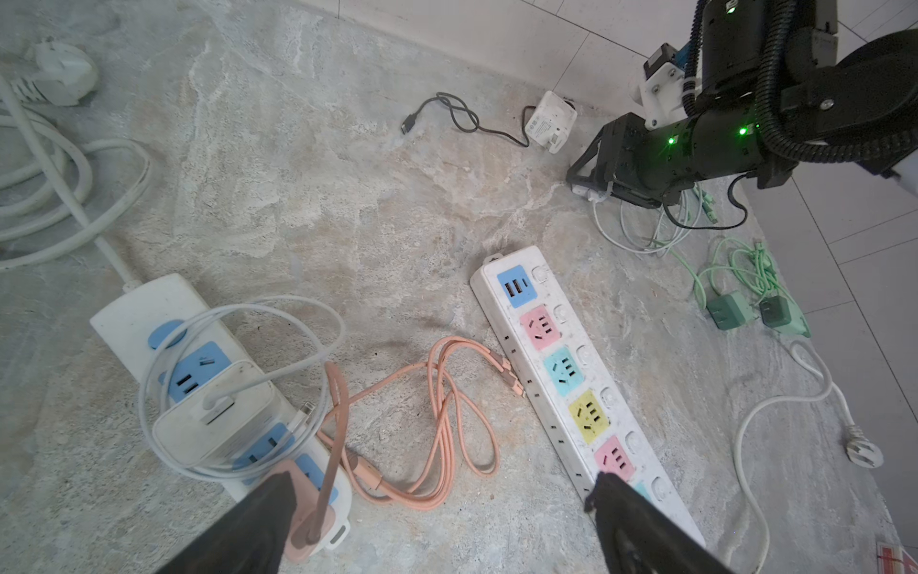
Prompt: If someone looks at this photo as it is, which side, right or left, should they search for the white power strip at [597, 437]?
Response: Right

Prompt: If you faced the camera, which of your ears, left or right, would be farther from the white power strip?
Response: Right

